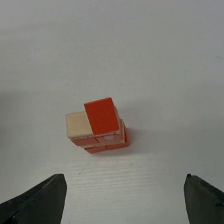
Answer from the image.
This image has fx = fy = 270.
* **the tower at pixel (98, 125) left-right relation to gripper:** Left
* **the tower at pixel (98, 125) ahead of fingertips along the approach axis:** 0.120 m
